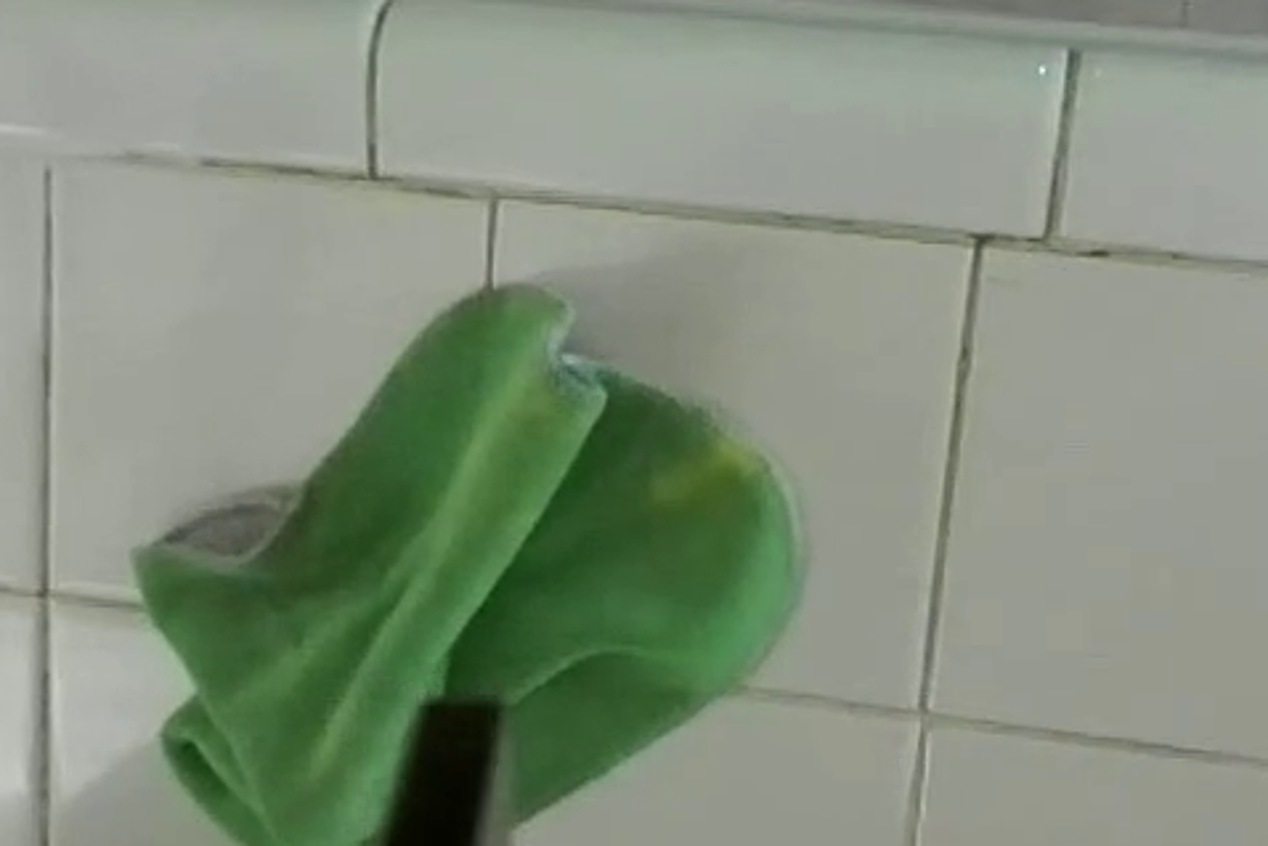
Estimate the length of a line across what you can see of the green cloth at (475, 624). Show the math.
Physical size ≈ 10.1 cm
Endpoints: (337, 447), (595, 777)
Apparent size = sqrt((595 - 337)^2 + (777 - 447)^2) = 419 px
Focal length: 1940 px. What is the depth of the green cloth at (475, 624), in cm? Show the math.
Depth = focal length * physical size / apparent size = 1940 * 10.1 / 419 = 46.8 cm
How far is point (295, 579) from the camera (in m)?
0.461
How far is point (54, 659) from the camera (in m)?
0.505
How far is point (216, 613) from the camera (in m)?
0.467
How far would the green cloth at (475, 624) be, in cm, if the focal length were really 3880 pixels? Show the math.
Depth = focal length * physical size / apparent size = 3880 * 10.1 / 419 = 93.5 cm
